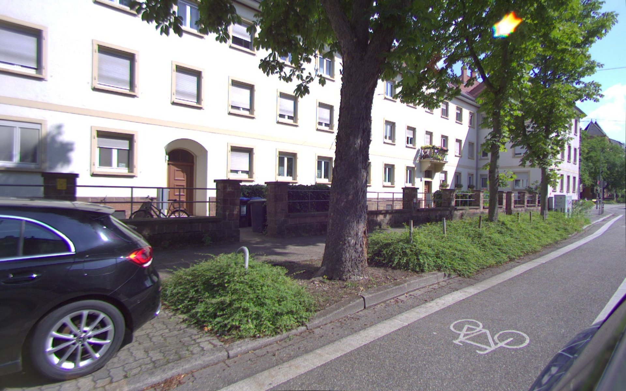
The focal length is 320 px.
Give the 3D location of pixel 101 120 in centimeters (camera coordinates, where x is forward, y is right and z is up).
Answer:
(1181, -757, 252)

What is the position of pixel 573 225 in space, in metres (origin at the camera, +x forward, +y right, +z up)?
(12.67, 10.36, -1.29)

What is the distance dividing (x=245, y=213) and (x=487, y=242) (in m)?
7.78

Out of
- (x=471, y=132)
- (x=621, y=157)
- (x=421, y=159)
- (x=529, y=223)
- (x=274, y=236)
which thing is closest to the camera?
(x=274, y=236)

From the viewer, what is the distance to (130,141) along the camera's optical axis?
12.6 m

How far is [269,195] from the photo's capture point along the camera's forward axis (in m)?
9.79

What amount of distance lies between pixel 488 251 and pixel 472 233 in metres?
0.77

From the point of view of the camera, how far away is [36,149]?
35.4 feet

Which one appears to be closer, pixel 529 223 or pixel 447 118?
pixel 529 223

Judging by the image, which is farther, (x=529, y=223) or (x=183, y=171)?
(x=183, y=171)

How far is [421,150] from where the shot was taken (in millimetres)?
25701

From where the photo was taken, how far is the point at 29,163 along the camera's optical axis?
10679mm

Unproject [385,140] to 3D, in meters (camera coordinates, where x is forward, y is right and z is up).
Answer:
(22.59, 5.34, 3.44)

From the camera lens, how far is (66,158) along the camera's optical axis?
11.2 metres

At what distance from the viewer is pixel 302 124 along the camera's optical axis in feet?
58.8

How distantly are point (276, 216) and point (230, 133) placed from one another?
6.99 m

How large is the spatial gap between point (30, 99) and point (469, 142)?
32.2 m

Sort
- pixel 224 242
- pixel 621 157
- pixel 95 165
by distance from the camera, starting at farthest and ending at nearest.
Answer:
pixel 621 157 → pixel 95 165 → pixel 224 242

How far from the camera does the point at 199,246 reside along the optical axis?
7.82 m

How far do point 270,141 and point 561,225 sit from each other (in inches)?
507

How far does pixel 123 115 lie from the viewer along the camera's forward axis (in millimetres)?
12250

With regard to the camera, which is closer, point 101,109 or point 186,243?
point 186,243

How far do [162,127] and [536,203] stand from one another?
27.0 metres
